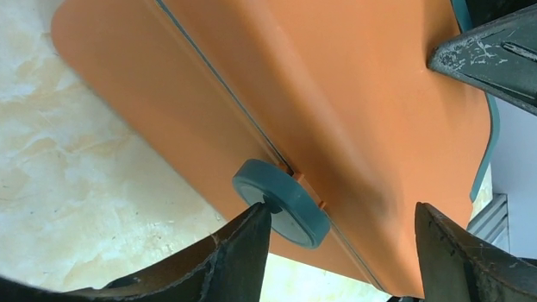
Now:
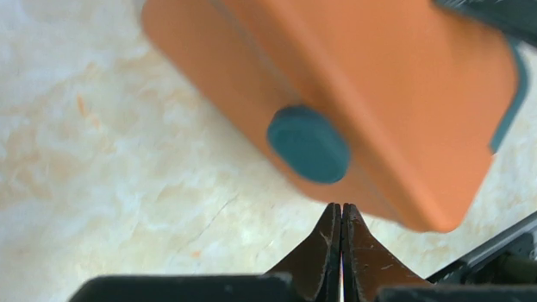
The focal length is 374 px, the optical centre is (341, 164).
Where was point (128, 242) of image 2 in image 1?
out of view
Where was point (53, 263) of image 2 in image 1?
out of view
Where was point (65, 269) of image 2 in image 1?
out of view
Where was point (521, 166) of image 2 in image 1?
hidden
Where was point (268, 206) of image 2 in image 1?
hidden
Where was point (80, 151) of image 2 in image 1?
out of view
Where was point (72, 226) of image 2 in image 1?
out of view
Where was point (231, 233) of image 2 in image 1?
out of view
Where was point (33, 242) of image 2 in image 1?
out of view
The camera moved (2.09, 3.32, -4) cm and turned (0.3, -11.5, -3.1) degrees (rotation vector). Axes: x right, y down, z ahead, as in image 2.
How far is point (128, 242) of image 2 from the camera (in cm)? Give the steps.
Match in image 1: out of view, so can't triangulate
Depth by eye ≈ 25.3 cm
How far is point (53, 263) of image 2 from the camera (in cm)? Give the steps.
Match in image 1: out of view, so can't triangulate
Depth by eye ≈ 22.7 cm
